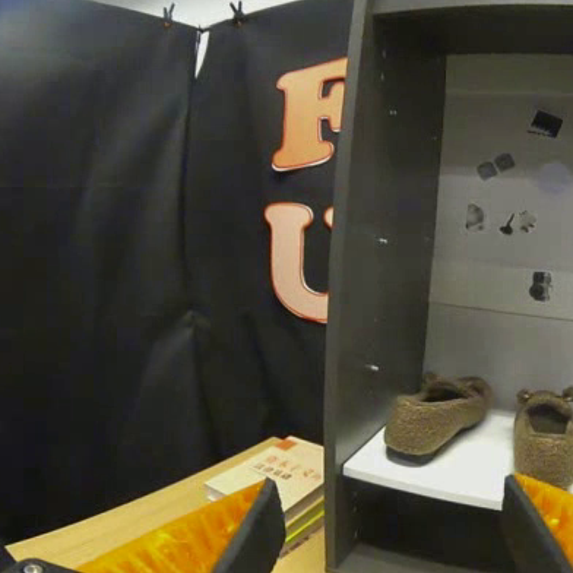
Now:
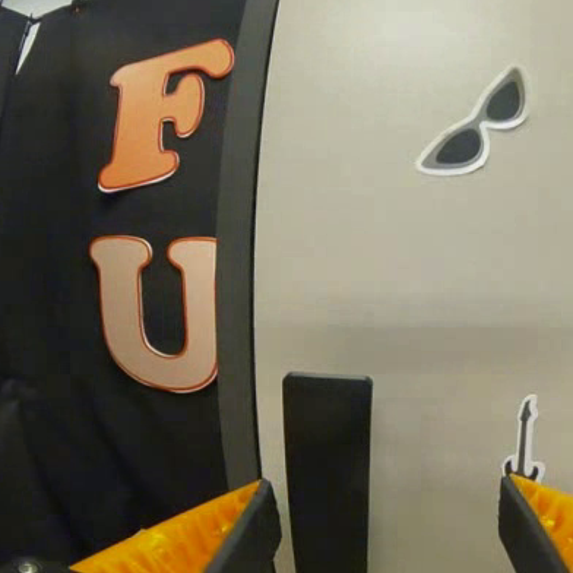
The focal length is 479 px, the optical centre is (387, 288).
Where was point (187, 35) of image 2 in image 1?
[340, 37]
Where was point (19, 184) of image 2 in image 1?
[204, 159]
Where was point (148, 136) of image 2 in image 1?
[309, 129]
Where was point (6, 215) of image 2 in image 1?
[193, 183]
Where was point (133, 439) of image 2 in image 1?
[284, 366]
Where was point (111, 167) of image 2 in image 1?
[282, 151]
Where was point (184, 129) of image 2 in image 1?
[336, 125]
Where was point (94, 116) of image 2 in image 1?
[265, 111]
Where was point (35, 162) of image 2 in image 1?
[218, 142]
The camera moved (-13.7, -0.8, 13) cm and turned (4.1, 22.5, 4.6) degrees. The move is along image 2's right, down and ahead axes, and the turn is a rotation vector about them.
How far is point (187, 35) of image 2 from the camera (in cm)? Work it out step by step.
Same point in image 1: (340, 37)
Lens distortion: too large to triangulate
Estimated depth ~ 75.9 cm
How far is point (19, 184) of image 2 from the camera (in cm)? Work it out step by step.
Same point in image 1: (204, 159)
Lens distortion: too large to triangulate
Estimated depth ~ 75.2 cm
